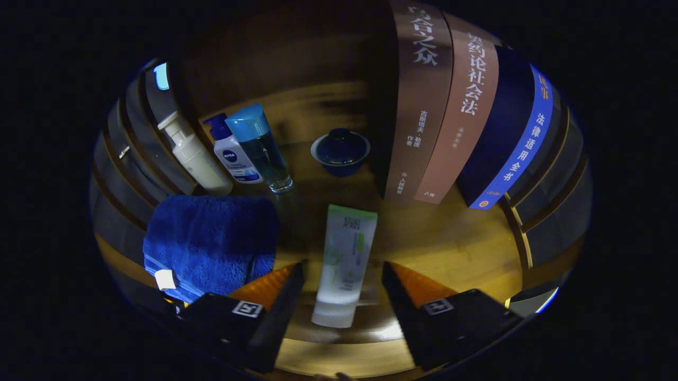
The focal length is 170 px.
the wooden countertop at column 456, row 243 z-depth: 16.6 centimeters
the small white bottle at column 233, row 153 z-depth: 18.9 centimeters
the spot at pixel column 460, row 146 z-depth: 11.9 centimeters
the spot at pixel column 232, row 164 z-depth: 20.9 centimeters
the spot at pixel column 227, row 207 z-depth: 14.8 centimeters
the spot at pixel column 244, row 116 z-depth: 12.3 centimeters
